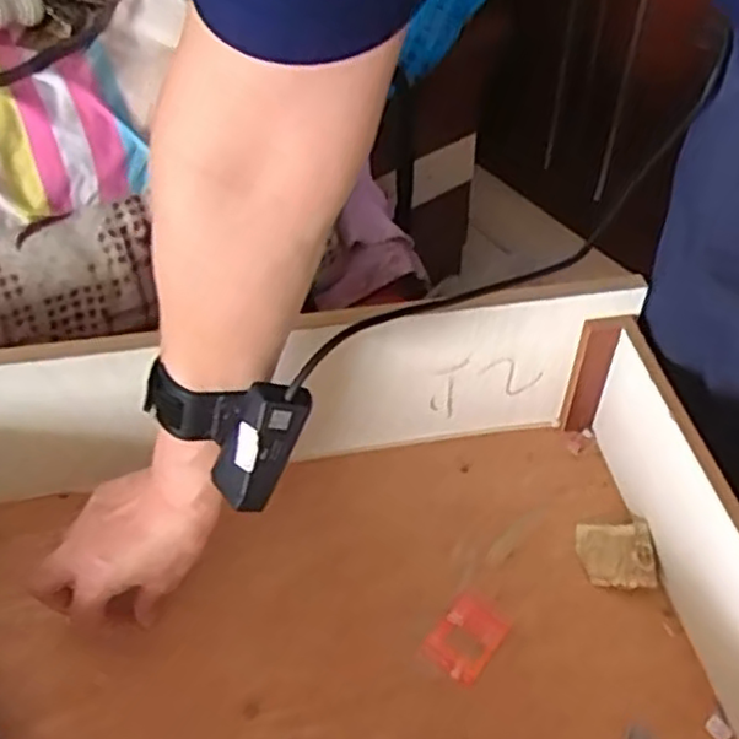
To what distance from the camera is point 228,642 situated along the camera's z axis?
0.56 meters

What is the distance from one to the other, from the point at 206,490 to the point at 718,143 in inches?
14.70

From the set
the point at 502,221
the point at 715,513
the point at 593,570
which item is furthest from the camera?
the point at 502,221

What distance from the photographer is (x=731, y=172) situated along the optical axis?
490 millimetres

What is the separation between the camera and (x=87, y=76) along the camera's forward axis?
0.64m

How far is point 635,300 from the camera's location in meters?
0.61

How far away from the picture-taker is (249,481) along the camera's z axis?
431mm

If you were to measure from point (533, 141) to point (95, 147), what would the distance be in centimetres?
90.5

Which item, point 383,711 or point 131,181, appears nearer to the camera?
point 383,711

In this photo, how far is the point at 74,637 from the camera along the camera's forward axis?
565 mm

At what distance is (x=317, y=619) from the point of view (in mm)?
573

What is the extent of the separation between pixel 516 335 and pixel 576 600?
19.8 centimetres

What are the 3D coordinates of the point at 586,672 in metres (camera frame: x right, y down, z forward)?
(0.147, 0.204, 0.546)

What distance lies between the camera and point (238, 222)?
0.36 metres

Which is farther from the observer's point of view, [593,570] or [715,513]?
[593,570]

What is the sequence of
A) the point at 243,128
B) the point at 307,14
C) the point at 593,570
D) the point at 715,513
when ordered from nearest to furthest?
the point at 307,14
the point at 243,128
the point at 715,513
the point at 593,570

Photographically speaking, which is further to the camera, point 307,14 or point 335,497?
point 335,497

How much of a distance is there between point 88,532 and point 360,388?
8.33 inches

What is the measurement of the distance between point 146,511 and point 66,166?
10.82 inches

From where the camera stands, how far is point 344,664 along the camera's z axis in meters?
0.55

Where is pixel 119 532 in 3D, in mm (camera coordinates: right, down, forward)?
(-152, 100, 512)

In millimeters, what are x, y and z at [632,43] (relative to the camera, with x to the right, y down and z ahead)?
(408, -502, 1242)

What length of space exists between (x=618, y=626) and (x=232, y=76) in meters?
0.45
